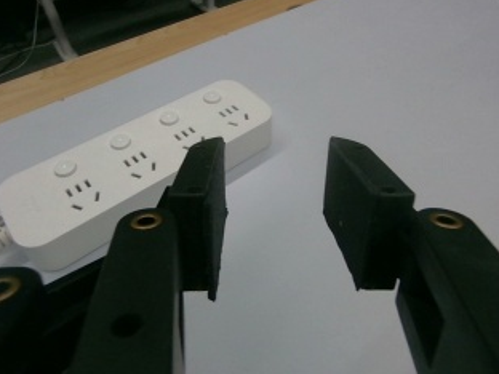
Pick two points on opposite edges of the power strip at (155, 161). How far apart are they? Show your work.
Real size: about 19.8 cm
Endpoints: (11, 234), (267, 106)
Size in pixels = sqrt((267 - 11)^2 + (234 - 106)^2) = 286 px
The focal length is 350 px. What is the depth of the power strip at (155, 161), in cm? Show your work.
Depth = focal length * real size / size in pixels = 350 * 19.8 / 286 = 24.2 cm
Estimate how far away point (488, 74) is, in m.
0.384
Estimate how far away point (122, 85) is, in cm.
35.4
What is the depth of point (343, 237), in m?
0.097
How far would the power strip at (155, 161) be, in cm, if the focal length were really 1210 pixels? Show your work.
Depth = focal length * real size / size in pixels = 1210 * 19.8 / 286 = 83.8 cm
